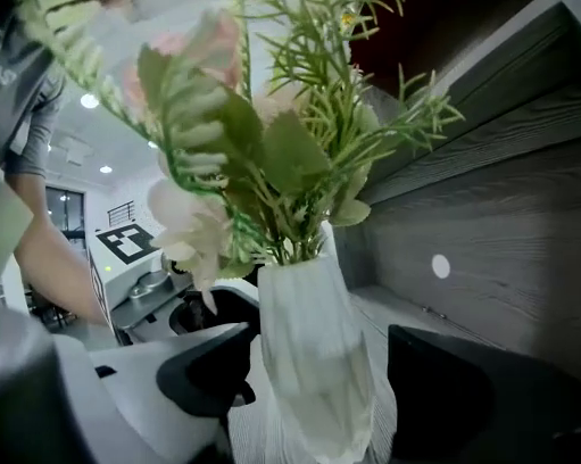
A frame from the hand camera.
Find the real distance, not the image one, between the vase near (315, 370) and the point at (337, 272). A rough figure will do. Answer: 2 inches.
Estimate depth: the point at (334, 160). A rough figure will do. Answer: 3 inches.
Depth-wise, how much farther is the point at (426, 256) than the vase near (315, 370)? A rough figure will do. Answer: 9 inches.
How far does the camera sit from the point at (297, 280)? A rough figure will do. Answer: 3 inches.
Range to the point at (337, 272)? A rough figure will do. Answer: 3 inches.
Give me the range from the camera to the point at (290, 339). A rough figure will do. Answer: 3 inches.
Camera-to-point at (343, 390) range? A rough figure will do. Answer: 2 inches.
